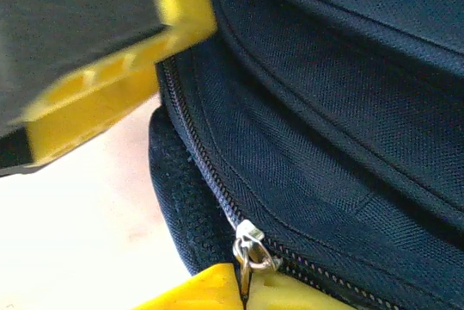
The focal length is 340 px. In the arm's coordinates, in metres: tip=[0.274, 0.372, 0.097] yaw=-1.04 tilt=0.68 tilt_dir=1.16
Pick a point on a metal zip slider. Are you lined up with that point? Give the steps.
Metal zip slider: pixel (253, 257)
Spot straight below the gripper: (314, 241)
Error right in the image: about 0.004 m
Error up in the image: about 0.008 m (as if seen from straight overhead; perspective puts the point's pixel below the landing spot)
Image right, in the arm's axes = (cos(yaw), sin(yaw)) = (cos(-1.04), sin(-1.04)) = (0.506, -0.862)
Image up, in the arm's axes = (-sin(yaw), cos(yaw)) = (0.862, 0.506)
Move = error right * image right + error up * image up = 0.004 * (0.506, -0.862) + 0.008 * (0.862, 0.506) = (0.009, 0.001) m
Target = tip + move = (0.274, 0.372) + (0.009, 0.001) = (0.283, 0.373) m
Length of the move = sqrt(0.009^2 + 0.001^2) = 0.009 m
Lined up (within 0.02 m)? 0.009 < 0.02, so yes
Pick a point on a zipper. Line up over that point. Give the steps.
Zipper: pixel (297, 266)
Spot straight below the gripper: (314, 241)
Error right in the image: about 0.015 m (as if seen from straight overhead; perspective puts the point's pixel left of the landing spot)
Error up in the image: about 0.006 m (as if seen from straight overhead; perspective puts the point's pixel below the landing spot)
Image right, in the arm's axes = (cos(yaw), sin(yaw)) = (cos(-1.04), sin(-1.04)) = (0.506, -0.862)
Image up, in the arm's axes = (-sin(yaw), cos(yaw)) = (0.862, 0.506)
Move = error right * image right + error up * image up = 0.015 * (0.506, -0.862) + 0.006 * (0.862, 0.506) = (0.013, -0.010) m
Target = tip + move = (0.274, 0.372) + (0.013, -0.010) = (0.287, 0.362) m
Length of the move = sqrt(0.013^2 + (-0.010)^2) = 0.016 m
Lined up before moving (within 0.02 m)? 0.016 < 0.02, so yes
